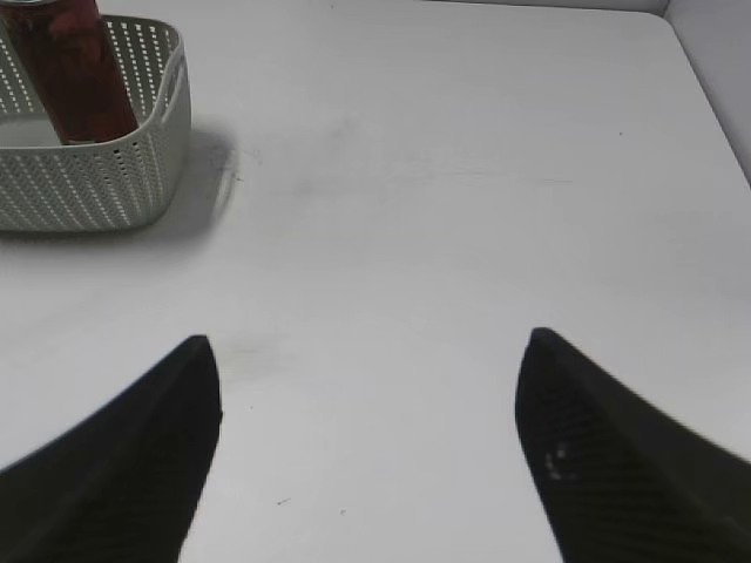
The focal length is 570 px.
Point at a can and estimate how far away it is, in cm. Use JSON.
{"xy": [76, 70], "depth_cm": 34.5}
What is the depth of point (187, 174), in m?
0.449
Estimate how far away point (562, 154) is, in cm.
47.2
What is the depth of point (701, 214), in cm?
43.3
